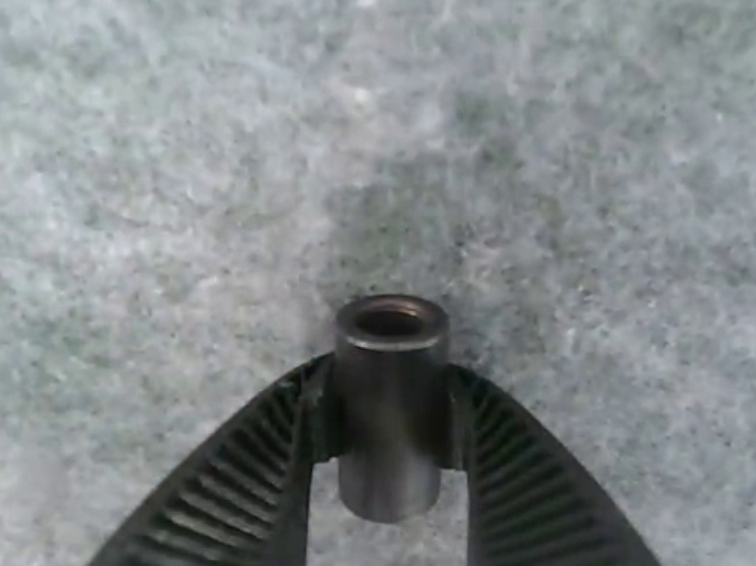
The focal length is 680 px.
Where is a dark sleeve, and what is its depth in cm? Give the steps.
Location: (393, 436)
Edges: (393, 295), (393, 522)
Apparent span = 522 − 295 = 227 px
Actual span ≈ 3.8 cm
Distance = focal length × actual span / apparent span = 680 × 3.8 / 227 = 11.4 cm
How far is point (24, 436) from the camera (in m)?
0.12
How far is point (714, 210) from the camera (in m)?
0.12
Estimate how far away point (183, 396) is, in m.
0.12
